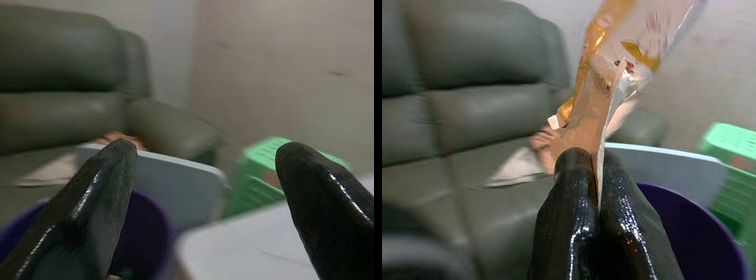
Is the distance from the camera to the spot at (577, 120) smaller than the distance from the camera to the spot at (657, 16)? Reply YES or NO.
=> NO
Range to the spot at (746, 102)?
=> about 946 millimetres
Tell me the distance from the viewpoint to the spot at (503, 158).
=> about 876 millimetres
